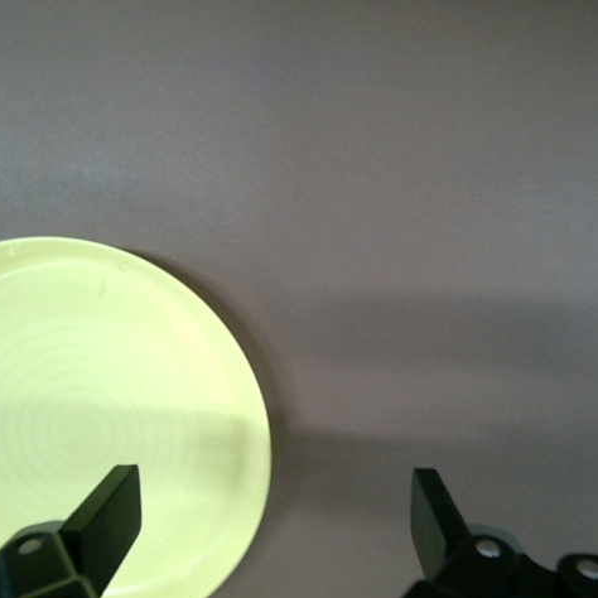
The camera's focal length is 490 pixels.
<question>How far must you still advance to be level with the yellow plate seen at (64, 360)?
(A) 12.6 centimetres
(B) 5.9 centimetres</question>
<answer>(B) 5.9 centimetres</answer>
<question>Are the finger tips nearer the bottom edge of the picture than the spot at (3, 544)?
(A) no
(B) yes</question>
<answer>(A) no</answer>
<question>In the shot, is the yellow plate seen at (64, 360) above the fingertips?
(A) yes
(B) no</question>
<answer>(A) yes</answer>
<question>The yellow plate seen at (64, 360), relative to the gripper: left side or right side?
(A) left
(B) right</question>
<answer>(A) left</answer>
